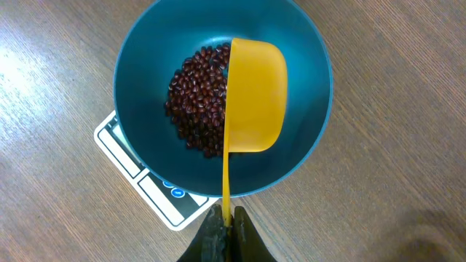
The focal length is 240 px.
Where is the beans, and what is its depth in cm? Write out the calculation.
Location: (194, 102)
Edge pixels: (192, 149), (199, 51)
Apparent span = sqrt((199 - 192)**2 + (149 - 51)**2) = 98 px
Real span ~ 10.0 cm
Depth = focal length * real span / apparent span = 240 * 10.0 / 98 = 24.5 cm
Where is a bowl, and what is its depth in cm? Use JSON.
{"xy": [142, 69], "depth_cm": 20.4}
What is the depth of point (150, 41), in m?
0.20
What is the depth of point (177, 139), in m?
0.24
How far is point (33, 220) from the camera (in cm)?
29.2
